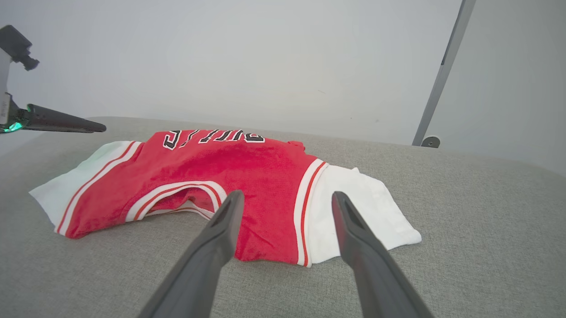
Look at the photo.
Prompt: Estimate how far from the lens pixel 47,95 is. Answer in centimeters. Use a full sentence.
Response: The range from the camera to pixel 47,95 is 73.8 centimeters.

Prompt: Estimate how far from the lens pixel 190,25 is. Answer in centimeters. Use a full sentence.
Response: The range from the camera to pixel 190,25 is 52.3 centimeters.

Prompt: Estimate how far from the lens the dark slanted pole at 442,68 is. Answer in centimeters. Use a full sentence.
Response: The range from the camera to the dark slanted pole at 442,68 is 48.4 centimeters.

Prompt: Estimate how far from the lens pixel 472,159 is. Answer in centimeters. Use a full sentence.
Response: The range from the camera to pixel 472,159 is 35.5 centimeters.

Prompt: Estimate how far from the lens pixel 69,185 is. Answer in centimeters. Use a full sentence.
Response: The range from the camera to pixel 69,185 is 29.0 centimeters.

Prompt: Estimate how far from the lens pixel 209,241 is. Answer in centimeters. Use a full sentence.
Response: The range from the camera to pixel 209,241 is 7.6 centimeters.

